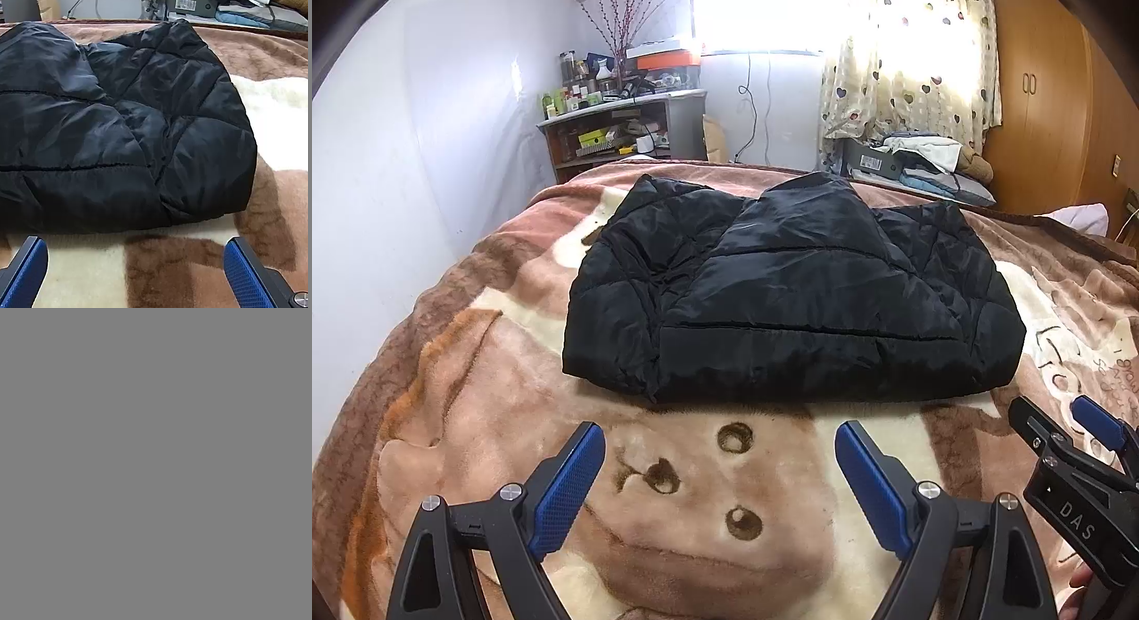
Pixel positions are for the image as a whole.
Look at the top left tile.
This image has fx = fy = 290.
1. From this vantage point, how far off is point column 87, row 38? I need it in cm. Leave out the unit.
69
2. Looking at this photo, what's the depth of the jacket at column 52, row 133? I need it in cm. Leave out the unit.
26
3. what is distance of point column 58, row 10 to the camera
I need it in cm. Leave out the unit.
142
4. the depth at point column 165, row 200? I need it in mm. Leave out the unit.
265
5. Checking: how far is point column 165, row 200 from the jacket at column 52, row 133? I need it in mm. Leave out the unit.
121
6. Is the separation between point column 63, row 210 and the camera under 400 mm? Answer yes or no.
Yes.
